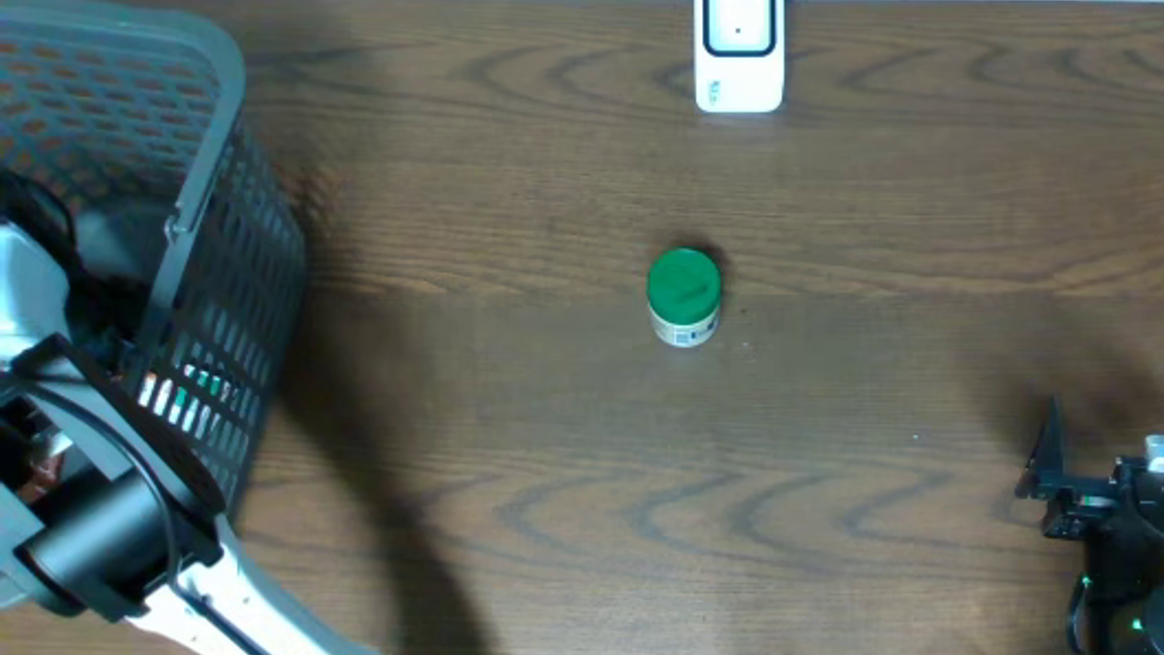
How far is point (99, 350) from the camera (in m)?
0.786
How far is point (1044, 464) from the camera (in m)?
0.708
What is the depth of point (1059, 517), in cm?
70.9
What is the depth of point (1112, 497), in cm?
69.4
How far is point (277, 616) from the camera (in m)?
0.601
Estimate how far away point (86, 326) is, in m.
0.750
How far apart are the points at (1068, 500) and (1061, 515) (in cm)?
1.5
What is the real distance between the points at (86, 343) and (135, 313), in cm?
6.5
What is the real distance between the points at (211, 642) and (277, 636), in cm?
3.6
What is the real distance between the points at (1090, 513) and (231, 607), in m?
0.552
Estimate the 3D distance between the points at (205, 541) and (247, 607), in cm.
5.9
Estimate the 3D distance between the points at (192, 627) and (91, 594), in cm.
6.0
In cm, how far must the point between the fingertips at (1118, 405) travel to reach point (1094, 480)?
8.7
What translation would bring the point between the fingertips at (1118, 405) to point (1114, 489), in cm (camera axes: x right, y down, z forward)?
-2.9, 5.5, -6.3
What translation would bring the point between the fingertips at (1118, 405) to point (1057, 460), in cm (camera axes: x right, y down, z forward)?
-6.4, 3.6, -4.9
